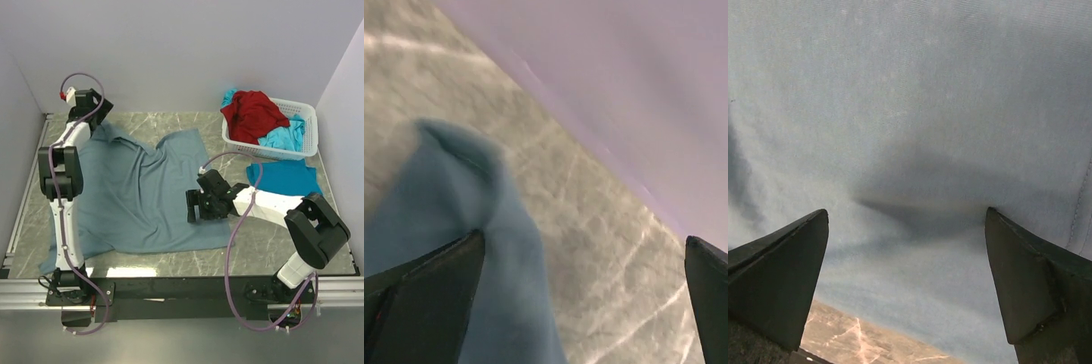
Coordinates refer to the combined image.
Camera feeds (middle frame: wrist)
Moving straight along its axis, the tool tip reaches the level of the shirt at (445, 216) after 23 mm.
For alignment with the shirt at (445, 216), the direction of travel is left.
